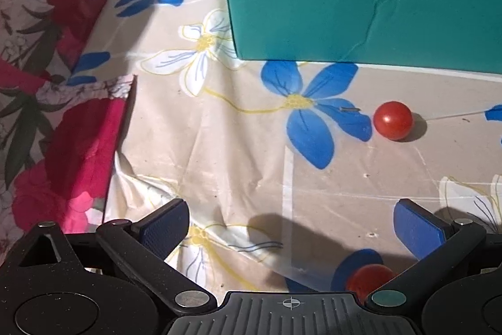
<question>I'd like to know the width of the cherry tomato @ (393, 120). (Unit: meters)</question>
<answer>0.028</answer>
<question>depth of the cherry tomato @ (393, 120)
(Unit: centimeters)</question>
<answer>21.1</answer>
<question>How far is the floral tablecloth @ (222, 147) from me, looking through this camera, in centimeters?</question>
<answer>21.5</answer>
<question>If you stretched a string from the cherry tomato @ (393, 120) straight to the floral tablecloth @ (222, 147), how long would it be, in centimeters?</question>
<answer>11.3</answer>
